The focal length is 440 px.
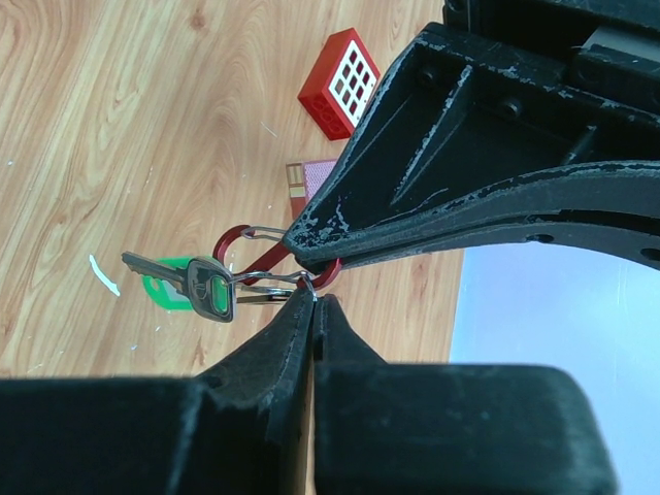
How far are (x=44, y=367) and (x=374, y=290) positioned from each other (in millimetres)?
369

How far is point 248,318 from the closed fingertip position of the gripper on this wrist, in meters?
0.256

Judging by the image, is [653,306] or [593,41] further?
[653,306]

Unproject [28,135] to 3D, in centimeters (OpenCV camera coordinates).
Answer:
(-17.6, -6.5, 25.6)

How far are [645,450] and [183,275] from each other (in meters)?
0.680

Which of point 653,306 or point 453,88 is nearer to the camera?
point 453,88

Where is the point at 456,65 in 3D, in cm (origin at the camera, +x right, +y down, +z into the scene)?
(3.8, -5.5, 13.3)

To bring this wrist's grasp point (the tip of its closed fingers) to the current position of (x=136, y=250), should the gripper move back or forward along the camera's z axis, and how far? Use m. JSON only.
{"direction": "forward", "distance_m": 0.161}

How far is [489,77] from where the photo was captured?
5.02 inches

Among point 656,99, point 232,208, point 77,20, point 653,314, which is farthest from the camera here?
point 653,314

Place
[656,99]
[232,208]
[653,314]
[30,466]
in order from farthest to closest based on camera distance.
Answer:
1. [653,314]
2. [232,208]
3. [656,99]
4. [30,466]

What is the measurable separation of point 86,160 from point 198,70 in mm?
118

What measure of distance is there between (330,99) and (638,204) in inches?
13.77

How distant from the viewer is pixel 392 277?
0.589 m

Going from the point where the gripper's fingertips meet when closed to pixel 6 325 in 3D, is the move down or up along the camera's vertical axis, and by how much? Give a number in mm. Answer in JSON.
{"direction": "down", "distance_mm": 27}

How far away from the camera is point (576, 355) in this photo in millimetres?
654

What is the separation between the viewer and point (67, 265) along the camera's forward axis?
275mm

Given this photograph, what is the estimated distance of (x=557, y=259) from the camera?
0.710 meters

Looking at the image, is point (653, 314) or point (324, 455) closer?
point (324, 455)

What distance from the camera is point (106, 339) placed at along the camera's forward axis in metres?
0.295

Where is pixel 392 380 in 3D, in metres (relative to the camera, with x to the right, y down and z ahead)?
(0.005, 0.010, 0.034)

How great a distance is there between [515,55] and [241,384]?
0.378 feet

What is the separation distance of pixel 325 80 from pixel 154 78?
0.168 m

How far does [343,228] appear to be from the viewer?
0.140m

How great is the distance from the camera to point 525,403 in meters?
0.033

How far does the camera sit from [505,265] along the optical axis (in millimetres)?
754

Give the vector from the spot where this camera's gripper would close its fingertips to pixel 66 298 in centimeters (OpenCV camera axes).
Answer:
(-15.9, 1.5, 12.6)
